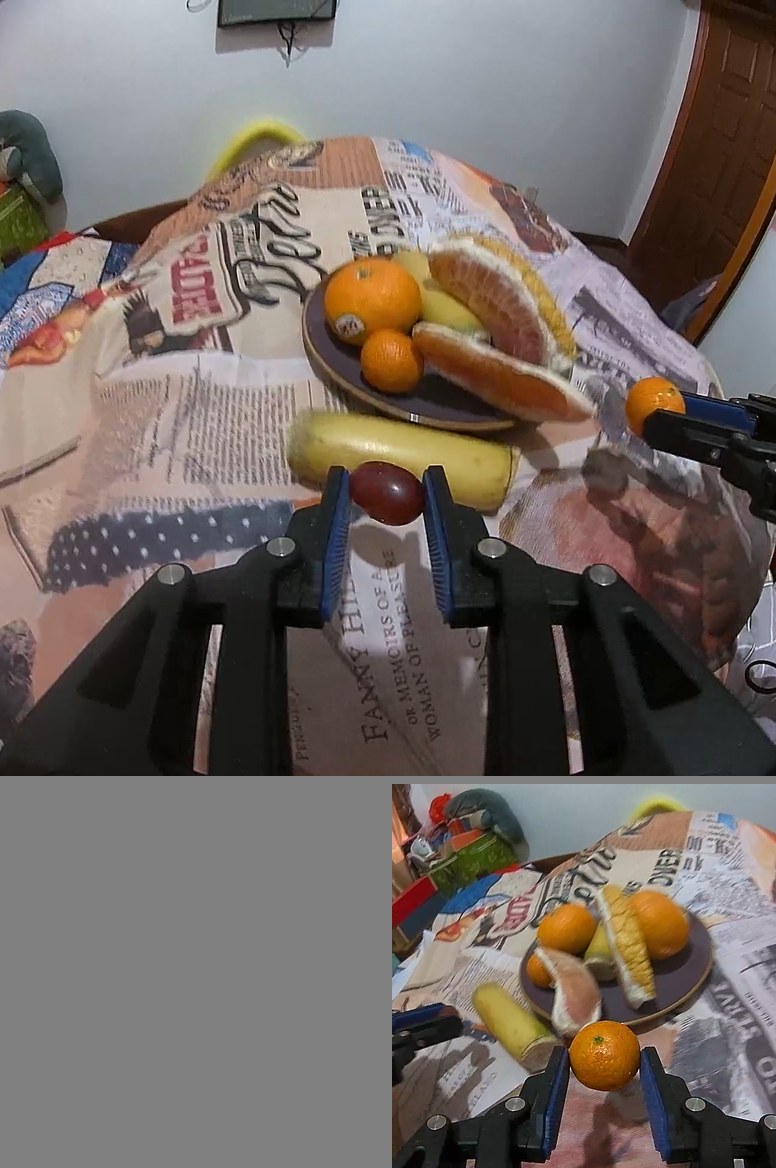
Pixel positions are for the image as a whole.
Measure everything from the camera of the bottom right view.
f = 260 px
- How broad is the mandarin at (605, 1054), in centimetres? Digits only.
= 3.2
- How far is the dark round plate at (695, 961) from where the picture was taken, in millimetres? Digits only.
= 225
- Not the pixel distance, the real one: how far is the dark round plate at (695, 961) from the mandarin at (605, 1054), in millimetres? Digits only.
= 151
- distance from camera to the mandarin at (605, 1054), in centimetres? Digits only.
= 11.0
